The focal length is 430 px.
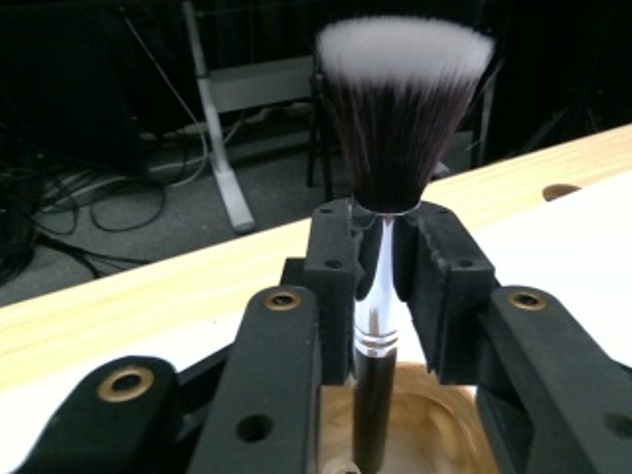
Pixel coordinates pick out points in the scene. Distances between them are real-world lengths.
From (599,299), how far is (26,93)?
5.480 feet

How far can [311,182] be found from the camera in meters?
1.591

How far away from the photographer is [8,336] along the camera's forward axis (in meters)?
0.310

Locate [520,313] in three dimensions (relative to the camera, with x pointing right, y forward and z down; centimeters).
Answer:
(3.3, 6.7, 1.2)

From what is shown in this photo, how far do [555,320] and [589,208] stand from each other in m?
0.352

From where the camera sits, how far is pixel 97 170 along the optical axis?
169.6 centimetres

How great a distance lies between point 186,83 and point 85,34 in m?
0.430

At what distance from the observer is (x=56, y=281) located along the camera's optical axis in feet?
4.279

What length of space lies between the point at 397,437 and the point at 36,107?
1.653m

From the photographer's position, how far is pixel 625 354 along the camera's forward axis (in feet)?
0.798

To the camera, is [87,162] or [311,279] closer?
[311,279]

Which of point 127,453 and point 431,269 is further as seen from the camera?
point 431,269

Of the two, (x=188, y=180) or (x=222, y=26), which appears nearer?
(x=222, y=26)

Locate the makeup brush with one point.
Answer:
(397, 119)

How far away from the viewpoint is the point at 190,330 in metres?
0.284

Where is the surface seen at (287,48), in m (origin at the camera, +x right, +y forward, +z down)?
(-0.104, 1.633, -0.714)

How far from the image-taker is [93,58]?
1.316 metres

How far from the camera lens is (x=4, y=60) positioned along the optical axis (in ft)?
4.466
